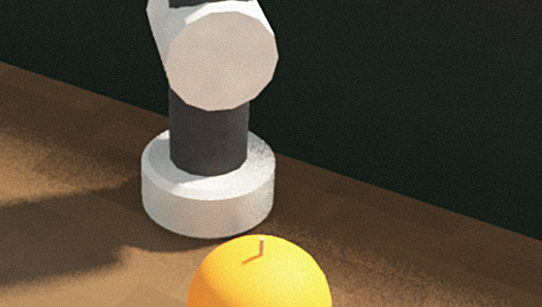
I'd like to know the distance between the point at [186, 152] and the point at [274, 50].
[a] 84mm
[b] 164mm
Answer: a
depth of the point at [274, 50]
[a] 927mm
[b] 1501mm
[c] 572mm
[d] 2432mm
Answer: c
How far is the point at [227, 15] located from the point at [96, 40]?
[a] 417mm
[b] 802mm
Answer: a
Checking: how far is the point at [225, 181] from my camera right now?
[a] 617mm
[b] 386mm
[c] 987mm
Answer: a
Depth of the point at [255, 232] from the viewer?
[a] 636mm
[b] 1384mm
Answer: a
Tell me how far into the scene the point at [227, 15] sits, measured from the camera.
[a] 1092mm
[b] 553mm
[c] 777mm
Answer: b
